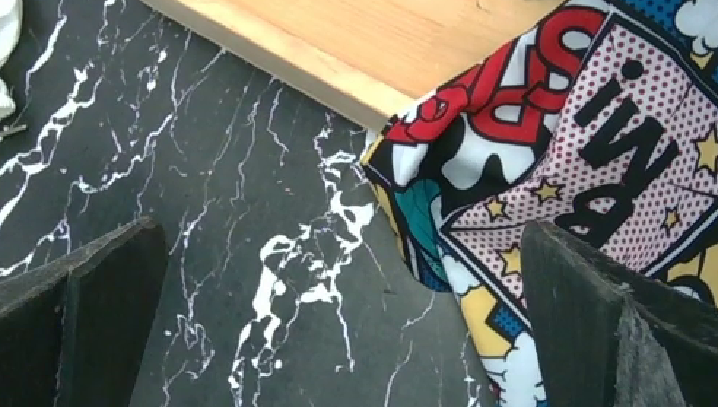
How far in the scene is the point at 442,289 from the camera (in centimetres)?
36.1

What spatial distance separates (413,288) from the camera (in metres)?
0.365

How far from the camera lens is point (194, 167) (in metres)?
0.410

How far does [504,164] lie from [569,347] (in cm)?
20.9

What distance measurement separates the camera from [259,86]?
414mm

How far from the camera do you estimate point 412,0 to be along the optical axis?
0.400m

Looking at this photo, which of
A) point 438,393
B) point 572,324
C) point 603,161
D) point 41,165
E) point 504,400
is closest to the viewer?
point 572,324

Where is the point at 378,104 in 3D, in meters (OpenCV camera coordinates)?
(0.011, -0.054, 0.339)

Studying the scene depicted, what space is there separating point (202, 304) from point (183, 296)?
0.013 meters

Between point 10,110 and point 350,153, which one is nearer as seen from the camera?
point 350,153

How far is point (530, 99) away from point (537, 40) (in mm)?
29

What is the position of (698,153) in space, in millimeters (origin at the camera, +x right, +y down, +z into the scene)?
(135, -20, 248)

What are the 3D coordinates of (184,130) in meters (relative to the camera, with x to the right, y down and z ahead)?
(-0.115, -0.048, 0.418)

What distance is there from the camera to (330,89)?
1.170ft

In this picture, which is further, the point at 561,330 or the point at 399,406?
the point at 399,406

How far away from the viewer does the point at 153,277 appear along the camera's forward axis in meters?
0.146

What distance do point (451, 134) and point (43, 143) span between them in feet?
0.949

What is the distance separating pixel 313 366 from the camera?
1.204ft

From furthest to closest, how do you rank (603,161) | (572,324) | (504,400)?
(504,400)
(603,161)
(572,324)

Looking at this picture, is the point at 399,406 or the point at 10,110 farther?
the point at 10,110

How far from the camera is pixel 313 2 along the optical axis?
0.414 m

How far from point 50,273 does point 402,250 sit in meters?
0.262

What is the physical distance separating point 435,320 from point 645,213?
13.3 cm
